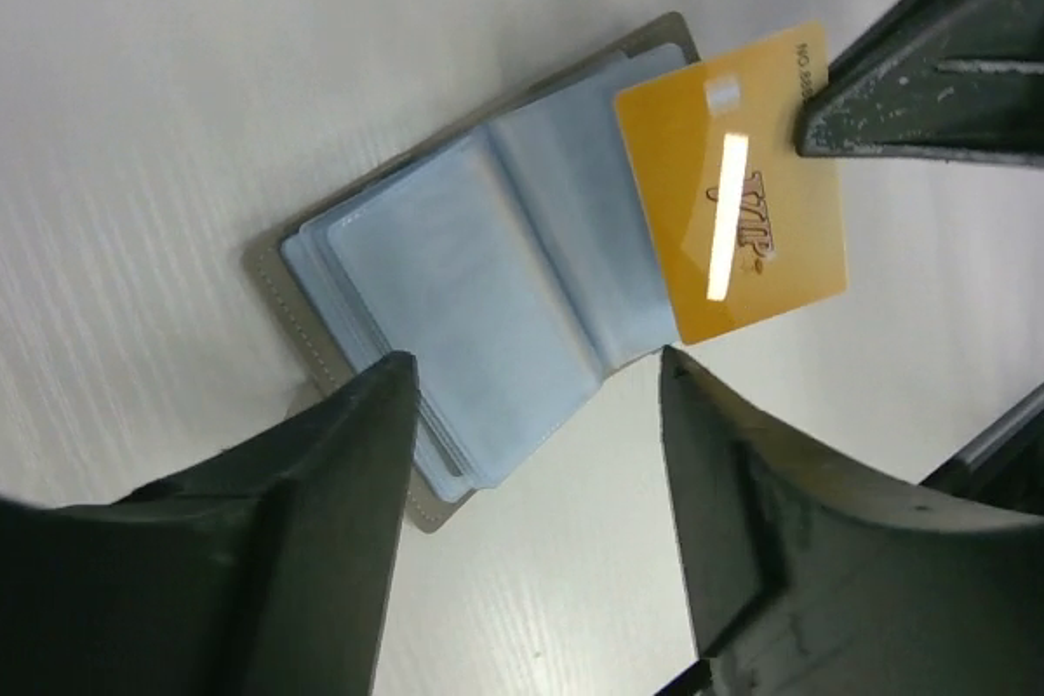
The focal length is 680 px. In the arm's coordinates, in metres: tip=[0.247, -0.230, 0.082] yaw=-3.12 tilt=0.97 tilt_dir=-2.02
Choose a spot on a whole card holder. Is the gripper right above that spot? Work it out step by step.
Whole card holder: pixel (326, 361)
Spot straight below the gripper: (429, 339)
Offset right in the image ≈ -0.028 m
Offset up in the image ≈ -0.004 m
Image right, in the arm's axes = (cos(yaw), sin(yaw)) = (cos(-3.12), sin(-3.12)) = (-1.000, -0.022)
Image up, in the arm's axes = (-sin(yaw), cos(yaw)) = (0.022, -1.000)
Move = offset right × image right + offset up × image up = -0.028 × (-1.000, -0.022) + (-0.004) × (0.022, -1.000) = (0.028, 0.005) m
Goal = tip + move = (0.247, -0.230) + (0.028, 0.005) = (0.275, -0.225) m
Distance to move = √(0.028² + 0.005²) = 0.028 m
Lined up (within 0.02 m)? 0.028 ≥ 0.02, so no
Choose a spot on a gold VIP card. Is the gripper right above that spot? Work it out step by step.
Gold VIP card: pixel (743, 216)
Spot straight below the gripper: (429, 339)
Offset right in the image ≈ 0.072 m
Offset up in the image ≈ 0.034 m
Image right, in the arm's axes = (cos(yaw), sin(yaw)) = (cos(-3.12), sin(-3.12)) = (-1.000, -0.022)
Image up, in the arm's axes = (-sin(yaw), cos(yaw)) = (0.022, -1.000)
Move = offset right × image right + offset up × image up = 0.072 × (-1.000, -0.022) + 0.034 × (0.022, -1.000) = (-0.071, -0.036) m
Goal = tip + move = (0.247, -0.230) + (-0.071, -0.036) = (0.176, -0.266) m
Distance to move = √((-0.071)² + (-0.036)²) = 0.080 m
Lined up (within 0.02 m)? 0.080 ≥ 0.02, so no
